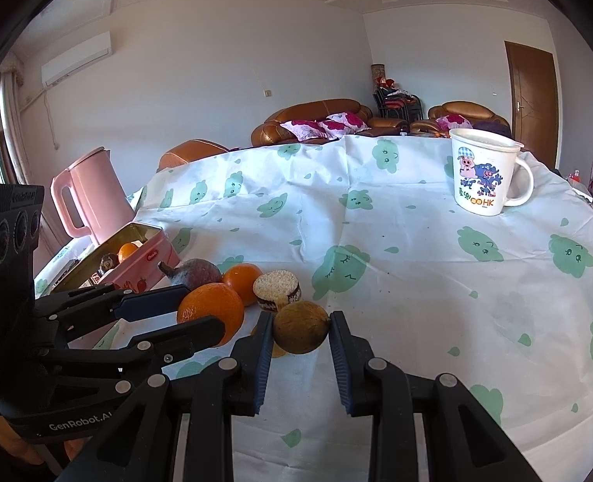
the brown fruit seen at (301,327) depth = 103 millimetres
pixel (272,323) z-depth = 109 millimetres
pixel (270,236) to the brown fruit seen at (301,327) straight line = 184 millimetres
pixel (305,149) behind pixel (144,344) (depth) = 316 millimetres
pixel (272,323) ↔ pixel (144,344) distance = 64 millimetres
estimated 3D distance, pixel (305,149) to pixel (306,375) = 367 millimetres
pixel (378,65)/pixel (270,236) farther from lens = pixel (378,65)
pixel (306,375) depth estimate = 128 millimetres
